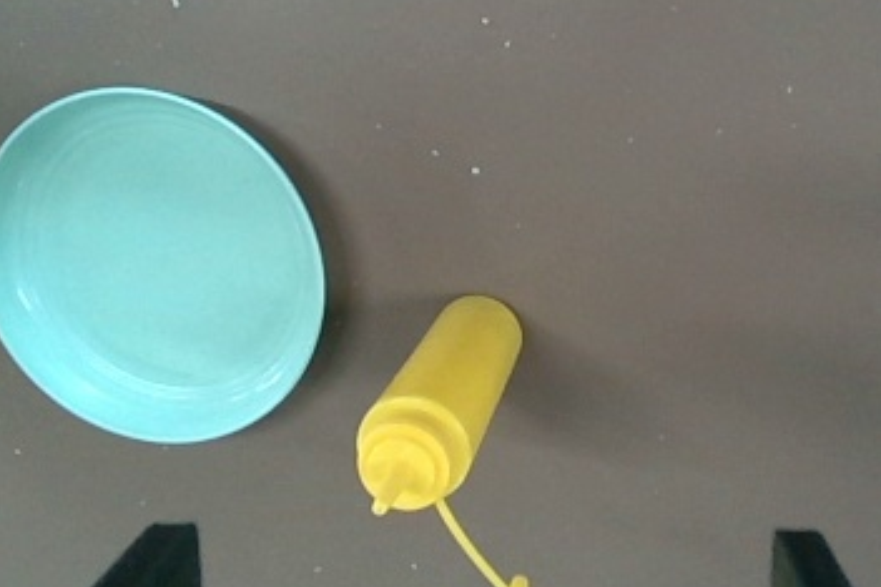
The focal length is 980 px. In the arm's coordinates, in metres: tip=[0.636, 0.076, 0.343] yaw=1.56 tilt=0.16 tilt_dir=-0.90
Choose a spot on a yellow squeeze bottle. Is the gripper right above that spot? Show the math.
Yellow squeeze bottle: pixel (422, 430)
Spot straight below the gripper: (615, 171)
Offset right in the image ≈ -0.068 m
Offset up in the image ≈ -0.080 m
Image right, in the arm's axes = (cos(yaw), sin(yaw)) = (cos(1.56), sin(1.56)) = (0.011, 1.000)
Image up, in the arm's axes = (-sin(yaw), cos(yaw)) = (-1.000, 0.011)
Move = offset right · image right + offset up · image up = -0.068 · (0.011, 1.000) + (-0.080) · (-1.000, 0.011) = (0.079, -0.069) m
Target = tip + move = (0.636, 0.076) + (0.079, -0.069) = (0.715, 0.007) m
Distance to move = √(0.079² + (-0.069)²) = 0.105 m
Lined up (within 0.02 m)? 0.105 ≥ 0.02, so no
